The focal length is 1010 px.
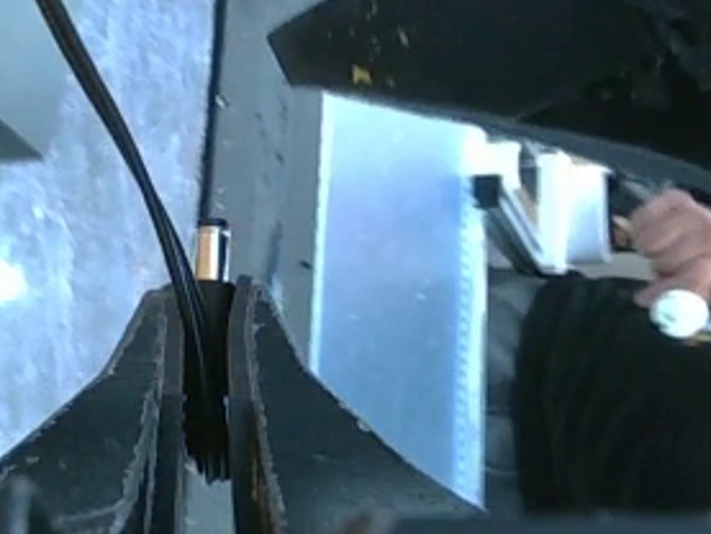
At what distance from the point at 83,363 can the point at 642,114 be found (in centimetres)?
18.3

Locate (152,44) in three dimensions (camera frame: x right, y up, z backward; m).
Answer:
(-0.070, 0.077, -0.339)

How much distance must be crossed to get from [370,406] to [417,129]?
8.31 inches

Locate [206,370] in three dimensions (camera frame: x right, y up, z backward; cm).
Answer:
(-1.7, -1.2, -11.5)

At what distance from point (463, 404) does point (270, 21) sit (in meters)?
0.45

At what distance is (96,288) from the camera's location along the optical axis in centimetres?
30.6

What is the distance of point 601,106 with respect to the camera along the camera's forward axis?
18.6 centimetres

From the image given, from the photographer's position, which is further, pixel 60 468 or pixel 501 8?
pixel 501 8

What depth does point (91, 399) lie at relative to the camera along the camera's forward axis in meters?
0.10

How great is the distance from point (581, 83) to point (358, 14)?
0.04m

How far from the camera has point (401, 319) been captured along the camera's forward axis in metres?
0.64

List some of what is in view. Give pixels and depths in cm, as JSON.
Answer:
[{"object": "plug", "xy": [211, 250], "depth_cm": 13.5}]

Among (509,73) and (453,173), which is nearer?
(509,73)

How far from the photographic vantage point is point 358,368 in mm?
550

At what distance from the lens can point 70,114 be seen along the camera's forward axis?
29.0cm

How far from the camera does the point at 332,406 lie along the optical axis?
0.332 ft

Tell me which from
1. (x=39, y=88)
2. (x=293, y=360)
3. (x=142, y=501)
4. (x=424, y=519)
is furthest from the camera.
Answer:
(x=39, y=88)

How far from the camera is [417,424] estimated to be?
674 mm
